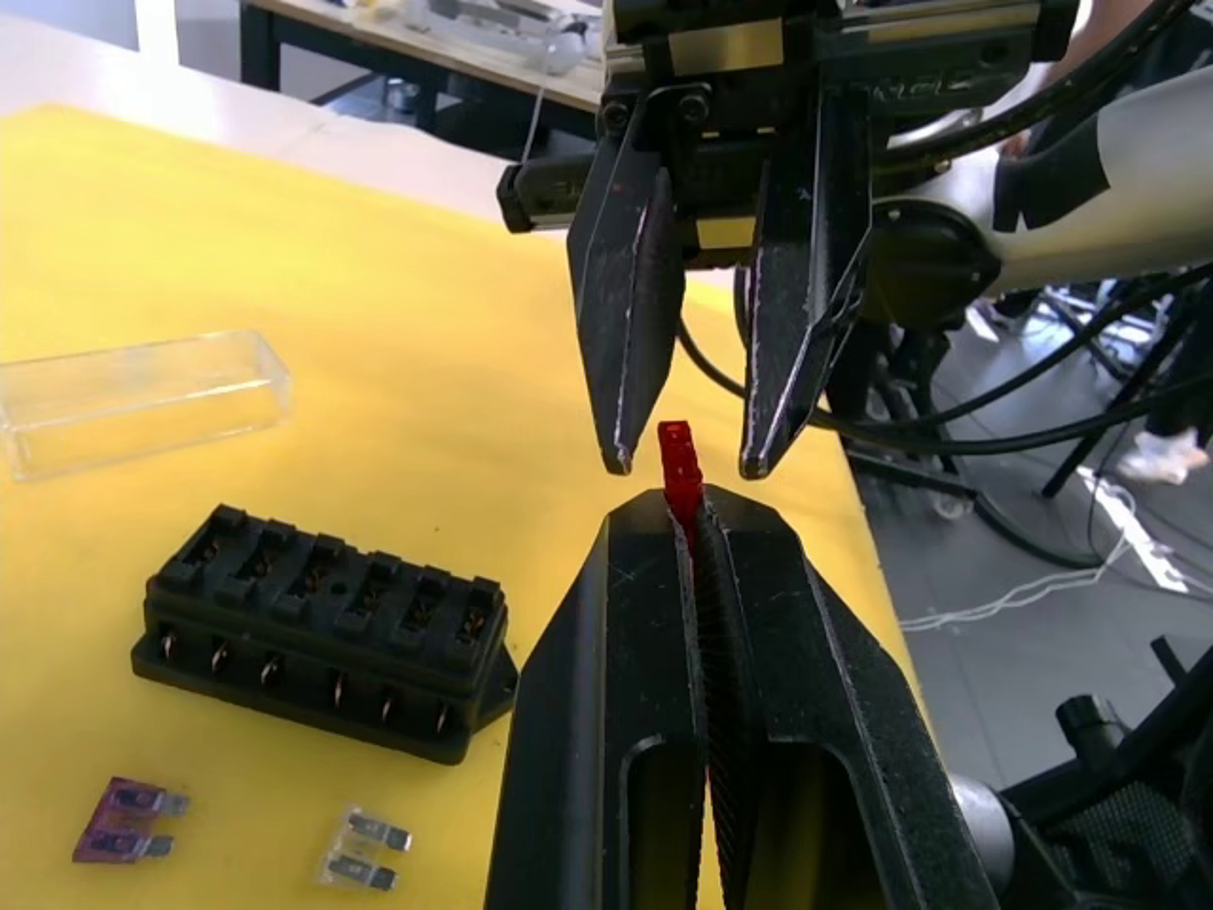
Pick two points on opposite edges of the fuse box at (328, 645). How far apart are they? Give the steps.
True size ≈ 5.0 cm
Edges: (307, 724), (356, 548)
Size in pixels = √((356 - 307)² + (724 - 548)²) = 183 px
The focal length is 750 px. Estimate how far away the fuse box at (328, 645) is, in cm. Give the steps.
Distance = focal length × true size / size in pixels = 750 × 5.0 / 183 = 20.5 cm
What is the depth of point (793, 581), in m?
0.072
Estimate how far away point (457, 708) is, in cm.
20.7
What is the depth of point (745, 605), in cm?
6.9
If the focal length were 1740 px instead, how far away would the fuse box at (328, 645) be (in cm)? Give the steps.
Distance = focal length × true size / size in pixels = 1740 × 5.0 / 183 = 47.5 cm
